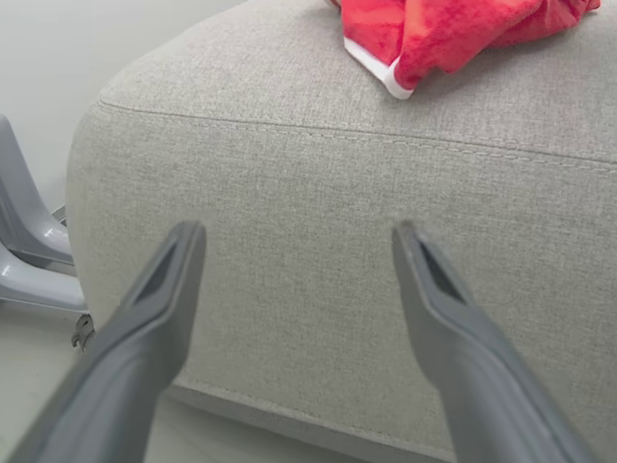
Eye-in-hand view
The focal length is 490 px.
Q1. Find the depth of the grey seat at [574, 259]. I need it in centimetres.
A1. 23.2

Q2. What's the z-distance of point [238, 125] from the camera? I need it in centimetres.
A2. 28.3

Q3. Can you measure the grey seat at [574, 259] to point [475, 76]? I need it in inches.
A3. 4.4

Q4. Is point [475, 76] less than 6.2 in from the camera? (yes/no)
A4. no

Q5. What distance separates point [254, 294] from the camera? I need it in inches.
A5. 12.0

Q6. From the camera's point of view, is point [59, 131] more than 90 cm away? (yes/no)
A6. no

